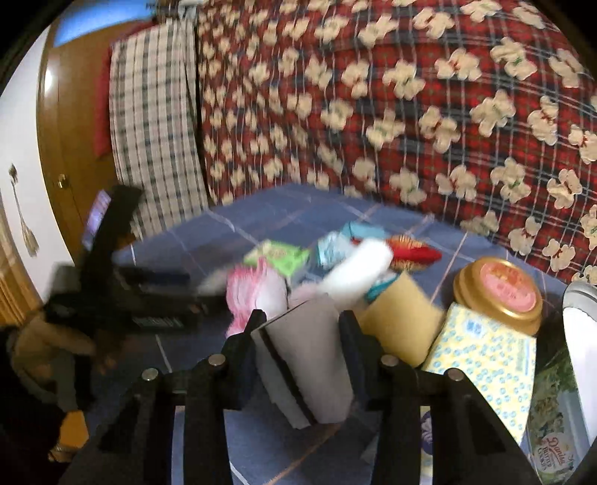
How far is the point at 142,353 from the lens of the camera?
17.8 centimetres

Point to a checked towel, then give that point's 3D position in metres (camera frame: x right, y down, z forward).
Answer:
(153, 130), at (-0.591, -0.510, 0.675)

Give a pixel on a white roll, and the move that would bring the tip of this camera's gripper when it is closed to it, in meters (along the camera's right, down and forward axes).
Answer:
(358, 273), offset (0.046, -0.023, 0.055)

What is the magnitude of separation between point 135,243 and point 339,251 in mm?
396

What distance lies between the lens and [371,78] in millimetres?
307

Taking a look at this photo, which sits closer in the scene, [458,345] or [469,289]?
[458,345]

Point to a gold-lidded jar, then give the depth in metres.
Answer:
(497,291), 0.155 metres

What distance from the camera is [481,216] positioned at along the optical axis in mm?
304

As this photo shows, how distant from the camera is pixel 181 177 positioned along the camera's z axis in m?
0.82

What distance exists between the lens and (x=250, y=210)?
455 mm

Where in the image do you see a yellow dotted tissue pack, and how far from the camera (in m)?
(485, 353), 0.105 m

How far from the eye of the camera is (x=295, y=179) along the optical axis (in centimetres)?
63.3

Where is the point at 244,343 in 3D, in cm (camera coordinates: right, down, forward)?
(-2.4, 3.7, 9.0)

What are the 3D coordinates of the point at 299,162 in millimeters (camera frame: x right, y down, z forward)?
(-4, -256, 586)

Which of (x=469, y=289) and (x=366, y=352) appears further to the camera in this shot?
(x=469, y=289)

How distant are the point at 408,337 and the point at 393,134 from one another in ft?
1.18

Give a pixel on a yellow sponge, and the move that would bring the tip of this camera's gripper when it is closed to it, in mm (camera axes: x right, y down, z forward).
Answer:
[399,316], offset (66, 4, 14)

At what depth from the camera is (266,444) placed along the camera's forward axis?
11.9cm

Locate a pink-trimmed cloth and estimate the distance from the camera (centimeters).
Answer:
(254, 291), 19.8 centimeters

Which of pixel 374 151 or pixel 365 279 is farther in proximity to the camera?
pixel 374 151

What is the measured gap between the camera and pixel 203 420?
0.05 meters

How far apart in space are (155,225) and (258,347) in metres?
1.01

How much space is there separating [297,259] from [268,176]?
0.52 metres
